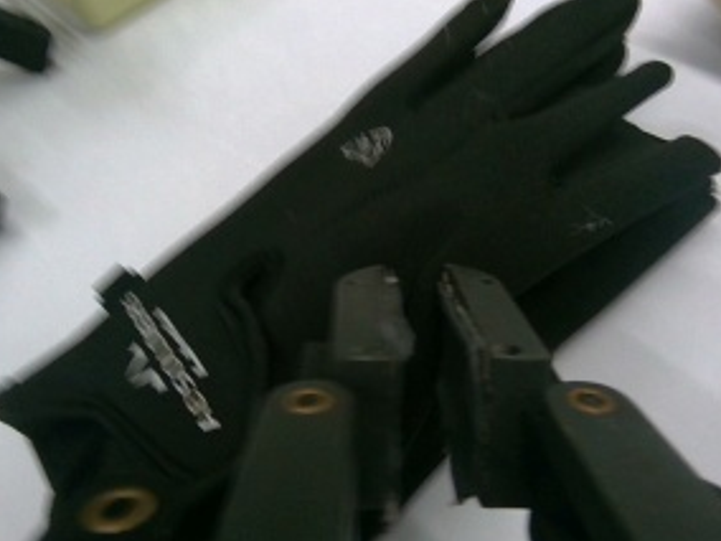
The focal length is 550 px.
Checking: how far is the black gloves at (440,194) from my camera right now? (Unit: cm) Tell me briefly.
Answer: 14.0 cm, roughly.
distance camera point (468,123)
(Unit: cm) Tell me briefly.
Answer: Around 15.7 cm.
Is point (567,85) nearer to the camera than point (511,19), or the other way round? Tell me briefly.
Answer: Pretty sure it's point (567,85).
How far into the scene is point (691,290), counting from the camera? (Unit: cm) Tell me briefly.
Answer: Approximately 14.9 cm.
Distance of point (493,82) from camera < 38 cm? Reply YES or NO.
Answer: YES
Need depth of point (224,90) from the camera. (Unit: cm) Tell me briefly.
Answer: Close to 22.7 cm.
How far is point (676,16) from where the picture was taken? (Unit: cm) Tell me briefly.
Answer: Roughly 20.6 cm.
